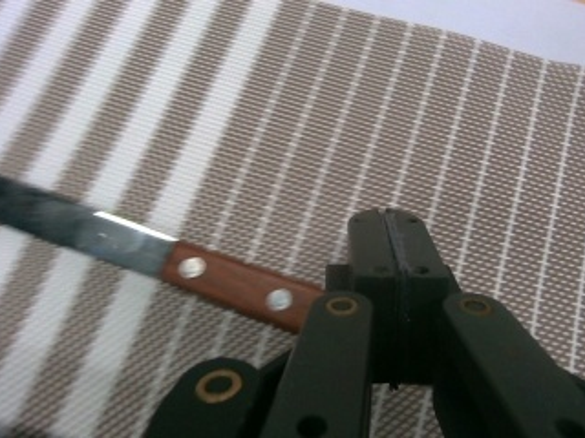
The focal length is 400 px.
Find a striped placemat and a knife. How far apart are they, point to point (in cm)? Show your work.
Striped placemat: pixel (236, 121), depth ≈ 14.0 cm
Knife: pixel (265, 296), depth ≈ 11.3 cm
Difference across the image ≈ 5.9 cm
Depth difference = 14.0 - 11.3 = 2.7 cm
Distance = √(difference across the image² + depth difference²) = √(5.9² + 2.7²) = 6.5 cm
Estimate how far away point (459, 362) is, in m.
0.064
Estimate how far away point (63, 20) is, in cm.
15.0
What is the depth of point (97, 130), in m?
0.138
